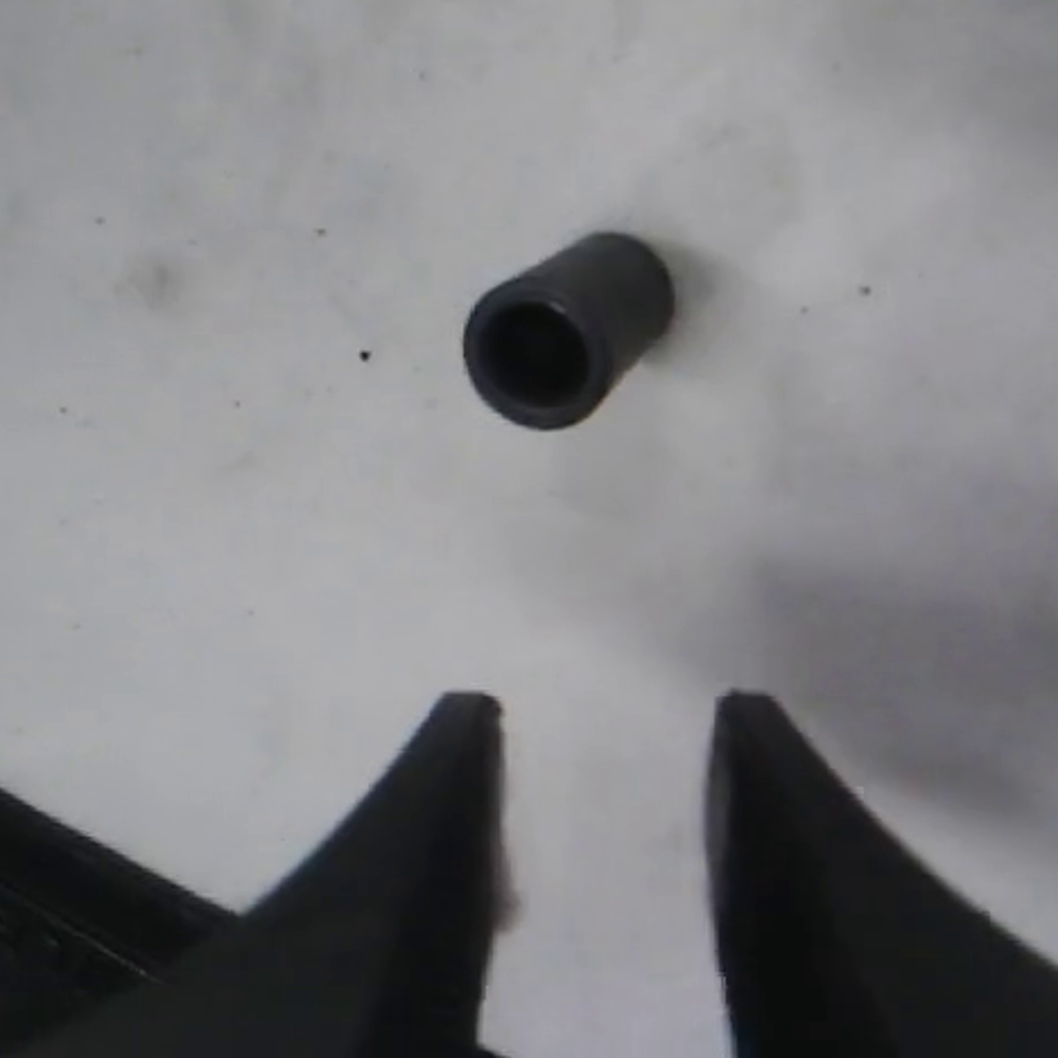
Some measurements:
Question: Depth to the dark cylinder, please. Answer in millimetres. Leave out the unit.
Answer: 133

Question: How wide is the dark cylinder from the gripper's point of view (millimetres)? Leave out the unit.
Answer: 16

